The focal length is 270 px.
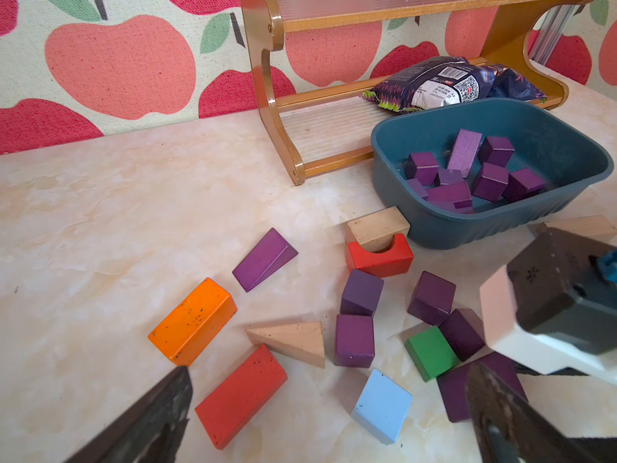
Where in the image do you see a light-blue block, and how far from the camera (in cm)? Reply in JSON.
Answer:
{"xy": [382, 405], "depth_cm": 18.0}

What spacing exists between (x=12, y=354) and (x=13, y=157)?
30.4 cm

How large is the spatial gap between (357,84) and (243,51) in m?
0.201

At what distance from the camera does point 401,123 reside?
1.058ft

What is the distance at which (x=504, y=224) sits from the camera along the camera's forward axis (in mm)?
263

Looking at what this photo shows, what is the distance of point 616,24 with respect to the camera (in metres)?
0.483

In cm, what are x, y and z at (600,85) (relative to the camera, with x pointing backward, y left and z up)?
(-53.5, -62.9, 29.5)

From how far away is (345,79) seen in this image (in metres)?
0.487

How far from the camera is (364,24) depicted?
433 millimetres

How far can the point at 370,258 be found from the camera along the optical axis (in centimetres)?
25.2

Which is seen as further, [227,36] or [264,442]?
[227,36]

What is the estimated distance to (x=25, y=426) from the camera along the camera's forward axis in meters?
0.212

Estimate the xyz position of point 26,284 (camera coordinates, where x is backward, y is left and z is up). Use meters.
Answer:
(-0.281, 0.271, -0.047)

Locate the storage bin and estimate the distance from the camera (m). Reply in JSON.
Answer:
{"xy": [597, 154], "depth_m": 0.276}

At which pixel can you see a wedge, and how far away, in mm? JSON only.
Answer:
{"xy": [263, 259], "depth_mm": 271}

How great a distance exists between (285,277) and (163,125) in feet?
1.244

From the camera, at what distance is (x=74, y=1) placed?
1.167 feet

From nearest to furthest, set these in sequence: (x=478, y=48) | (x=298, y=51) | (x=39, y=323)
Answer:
(x=39, y=323)
(x=298, y=51)
(x=478, y=48)

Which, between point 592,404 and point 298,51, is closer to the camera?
point 592,404

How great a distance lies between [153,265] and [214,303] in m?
0.103
